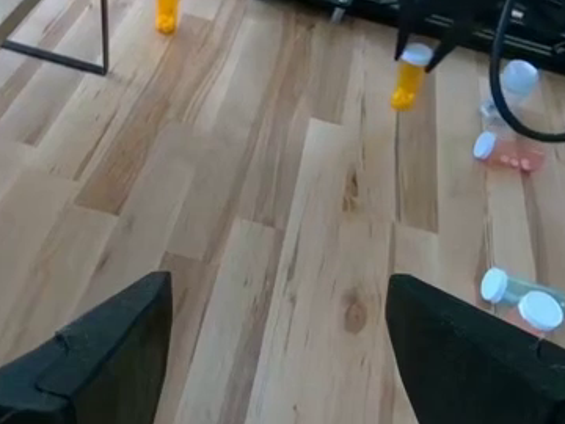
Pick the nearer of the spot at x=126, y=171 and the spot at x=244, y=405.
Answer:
The spot at x=244, y=405 is closer to the camera.
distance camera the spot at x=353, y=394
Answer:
Its depth is about 0.36m.
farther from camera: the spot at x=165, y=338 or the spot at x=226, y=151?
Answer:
The spot at x=226, y=151 sits farther back.
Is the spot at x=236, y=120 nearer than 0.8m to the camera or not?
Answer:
yes
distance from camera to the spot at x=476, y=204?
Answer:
Somewhere near 0.49m.
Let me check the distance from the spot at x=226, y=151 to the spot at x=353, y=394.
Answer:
approx 0.23m
